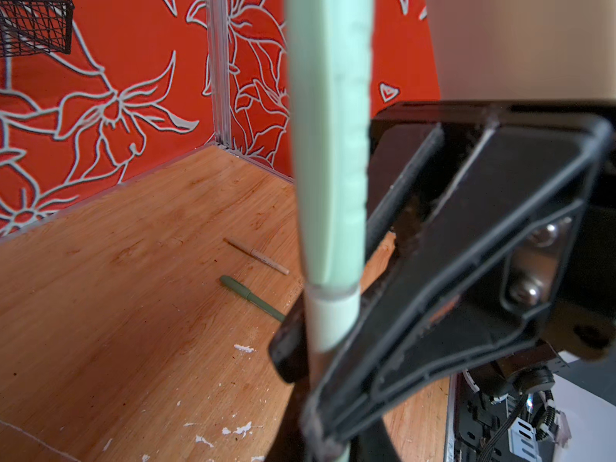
Q: Relative to the camera, is the pale green pen seen at (332, 320) farther off than the tan pen seen at (258, 256)? Reply YES or NO.
A: NO
Q: Relative to the camera, is the spot at pixel (215, 347) farther off than the spot at pixel (381, 78)? Reply YES or NO.
A: NO
Q: Relative to the camera, is the spot at pixel (414, 90) farther off than the dark green pen seen at (251, 297)? Reply YES or NO.
A: YES
Q: Relative to the camera, is the spot at pixel (39, 250) farther off than the spot at pixel (177, 386)? Reply YES or NO.
A: YES
Q: Relative to the camera, is the spot at pixel (216, 33) farther off than the spot at pixel (466, 260)? Reply YES or NO.
A: YES
Q: Distance from the dark green pen seen at (251, 297) to the spot at pixel (177, 386)?
A: Straight-line distance, the spot at pixel (177, 386) to the dark green pen seen at (251, 297): 14.0 cm.
Q: Please compute the straight-line distance between the spot at pixel (414, 90) and the tan pen seen at (258, 256).
A: Measured in 3D, the distance from the spot at pixel (414, 90) to the tan pen seen at (258, 256) is 43.7 cm.
